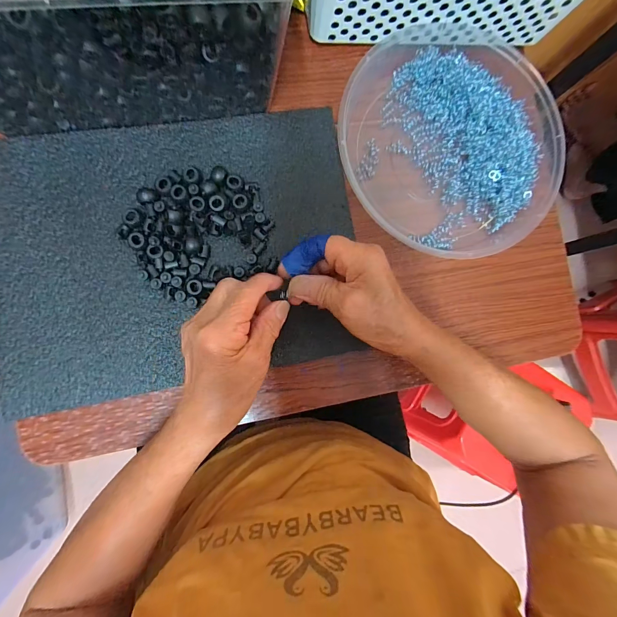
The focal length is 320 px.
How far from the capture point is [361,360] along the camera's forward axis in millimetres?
327

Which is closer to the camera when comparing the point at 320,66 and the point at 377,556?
the point at 377,556

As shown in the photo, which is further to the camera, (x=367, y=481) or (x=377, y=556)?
(x=367, y=481)

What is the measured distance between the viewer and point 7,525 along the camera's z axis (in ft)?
2.249

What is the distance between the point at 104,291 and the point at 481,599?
36.3cm

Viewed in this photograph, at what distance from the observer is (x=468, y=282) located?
0.348m

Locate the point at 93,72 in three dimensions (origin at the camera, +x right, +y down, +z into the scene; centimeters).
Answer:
(-15.9, -17.5, 23.4)

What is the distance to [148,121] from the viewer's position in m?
0.302

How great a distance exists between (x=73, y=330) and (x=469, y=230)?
40.6 centimetres

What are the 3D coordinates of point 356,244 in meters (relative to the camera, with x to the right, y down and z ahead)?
(0.035, -0.047, 0.232)

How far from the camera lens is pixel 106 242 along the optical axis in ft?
0.953

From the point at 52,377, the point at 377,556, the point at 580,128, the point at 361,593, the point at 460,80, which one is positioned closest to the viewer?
the point at 361,593

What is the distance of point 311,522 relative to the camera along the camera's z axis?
255mm

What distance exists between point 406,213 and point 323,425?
0.872 feet

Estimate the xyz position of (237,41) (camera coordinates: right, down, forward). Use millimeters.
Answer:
(-52, -194, 230)

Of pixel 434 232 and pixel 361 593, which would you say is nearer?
pixel 361 593

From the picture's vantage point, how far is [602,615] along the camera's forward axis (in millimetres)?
176

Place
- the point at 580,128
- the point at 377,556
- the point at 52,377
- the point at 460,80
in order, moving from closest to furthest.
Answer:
the point at 377,556 → the point at 52,377 → the point at 460,80 → the point at 580,128

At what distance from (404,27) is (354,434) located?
444mm

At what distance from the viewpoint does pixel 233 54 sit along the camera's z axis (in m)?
0.240

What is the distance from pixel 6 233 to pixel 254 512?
32.9 cm

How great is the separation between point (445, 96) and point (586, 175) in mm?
883

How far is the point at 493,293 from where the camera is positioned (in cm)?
35.4
